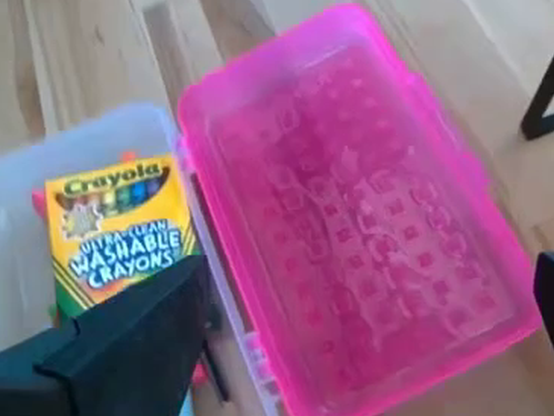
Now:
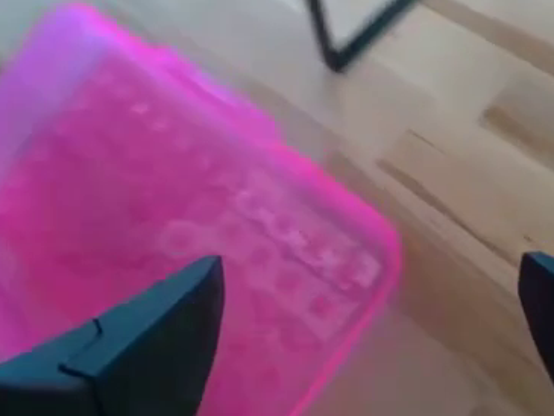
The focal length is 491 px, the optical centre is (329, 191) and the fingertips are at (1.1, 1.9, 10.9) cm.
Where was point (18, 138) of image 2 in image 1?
[265, 84]
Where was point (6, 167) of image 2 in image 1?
[248, 100]
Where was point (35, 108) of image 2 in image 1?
[287, 67]
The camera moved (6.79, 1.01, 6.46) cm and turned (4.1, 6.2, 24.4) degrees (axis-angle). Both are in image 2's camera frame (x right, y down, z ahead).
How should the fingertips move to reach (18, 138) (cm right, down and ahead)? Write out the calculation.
In image 1: (265, 84)
Lens distortion: small
Without the rotation = (265, 84) rotated by (-4.1, -6.2, -24.4) degrees = (181, 165)
Shift in x = 181 − 18 = 163 px
Pixels from centre = 181 − 329 = -148 px
Depth = (focal length × move right − pixels from centre × move ahead) ÷ shift = (491 × 6.79 − (-148) × 6.46) ÷ 163 = (3333.89 − (-956.08)) ÷ 163 = 4289.97 ÷ 163 = 26.3 cm
Right of the camera = (x − centre x) × depth ÷ focal length = (18 − 329) × 26.3 ÷ 491 = -16.7 cm
Down from the camera = (y − centre y) × depth ÷ focal length = (138 − 191) × 26.3 ÷ 491 = -2.8 cm
From the fingertips = (right, down, depth) − fingertips = (-16.7, -2.8, 26.3) − (1.1, 1.9, 10.9) = (-17.8, -4.7, 15.4) cm
Is that point where the fingertips would close? no
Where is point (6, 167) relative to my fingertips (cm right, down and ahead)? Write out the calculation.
In image 1: (248, 100)
Lens distortion: small
Without the rotation = (248, 100) rotated by (-4.1, -6.2, -24.4) degrees = (171, 186)
Shift in x = 171 − 6 = 165 px
Pixels from centre = 171 − 329 = -158 px
Depth = (focal length × move right − pixels from centre × move ahead) ÷ shift = (491 × 6.79 − (-158) × 6.46) ÷ 165 = (3333.89 − (-1020.68)) ÷ 165 = 4354.57 ÷ 165 = 26.4 cm
Right of the camera ≈ -17.6 cm
Down from the camera ≈ -1.3 cm
From the fingertips = (right, down, depth) − fingertips = (-17.6, -1.3, 26.4) − (1.1, 1.9, 10.9) = (-18.7, -3.2, 15.5) cm
Is that point where the fingertips would close? no
